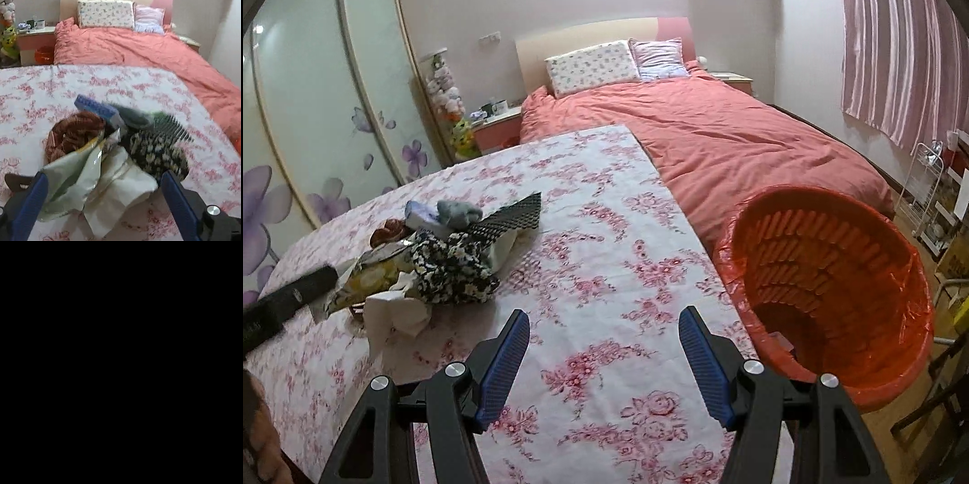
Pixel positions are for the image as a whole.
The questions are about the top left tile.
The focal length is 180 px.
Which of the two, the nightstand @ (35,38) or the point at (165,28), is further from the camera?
point at (165,28)
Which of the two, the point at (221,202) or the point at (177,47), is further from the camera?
point at (177,47)
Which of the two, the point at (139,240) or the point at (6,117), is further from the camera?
point at (6,117)
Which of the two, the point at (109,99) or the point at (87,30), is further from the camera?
point at (87,30)
